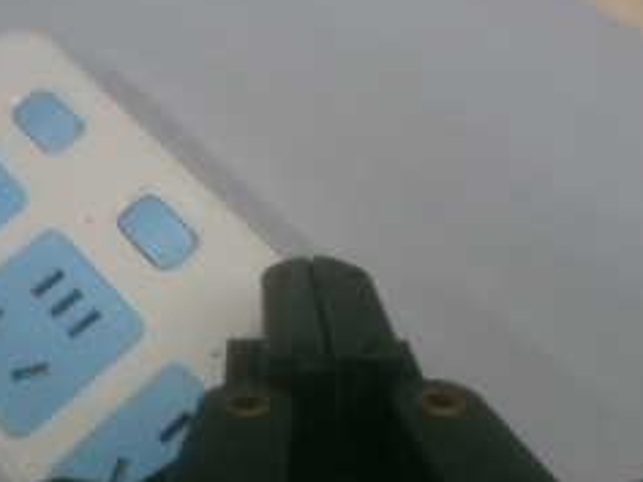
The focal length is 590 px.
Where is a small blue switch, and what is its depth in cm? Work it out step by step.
Pixel: (44, 115)
Opposite edges: (30, 136), (63, 104)
Size in the image = √((63 - 30)² + (136 - 104)²) = 46 px
Physical size ≈ 1.2 cm
Distance = focal length · physical size / size in the image = 590 · 1.2 / 46 = 15.4 cm
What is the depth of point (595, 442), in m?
0.15
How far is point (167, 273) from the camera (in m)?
0.13
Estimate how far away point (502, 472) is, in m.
0.06
